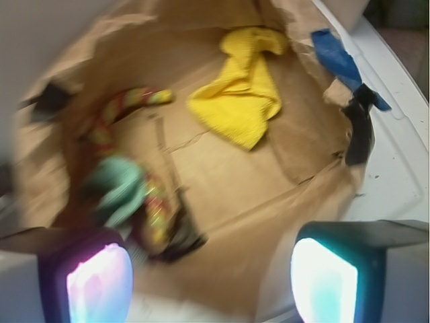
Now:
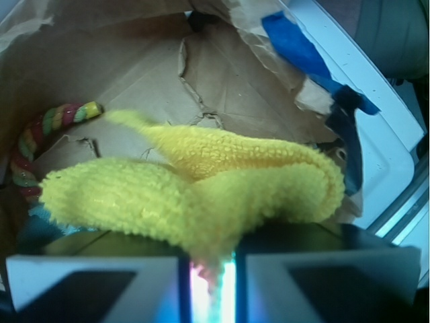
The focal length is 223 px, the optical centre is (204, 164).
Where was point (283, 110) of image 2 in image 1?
[327, 122]
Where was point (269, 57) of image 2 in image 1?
[312, 63]
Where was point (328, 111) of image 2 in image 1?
[347, 104]
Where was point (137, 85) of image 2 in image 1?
[204, 81]
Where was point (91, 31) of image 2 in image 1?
[179, 33]
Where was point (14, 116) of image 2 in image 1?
[108, 85]
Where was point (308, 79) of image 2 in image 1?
[336, 79]
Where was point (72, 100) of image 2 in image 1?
[152, 84]
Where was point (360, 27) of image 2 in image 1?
[423, 66]
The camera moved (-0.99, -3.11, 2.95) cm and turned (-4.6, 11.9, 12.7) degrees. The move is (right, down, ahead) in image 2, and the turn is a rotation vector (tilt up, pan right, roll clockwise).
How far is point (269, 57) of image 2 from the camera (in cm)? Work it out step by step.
In image 1: (312, 63)
Lens distortion: too large to triangulate
Depth by eye ≈ 11.0 cm
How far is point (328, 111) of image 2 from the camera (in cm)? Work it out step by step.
In image 1: (347, 104)
Lens distortion: too large to triangulate
Depth by eye ≈ 8.8 cm
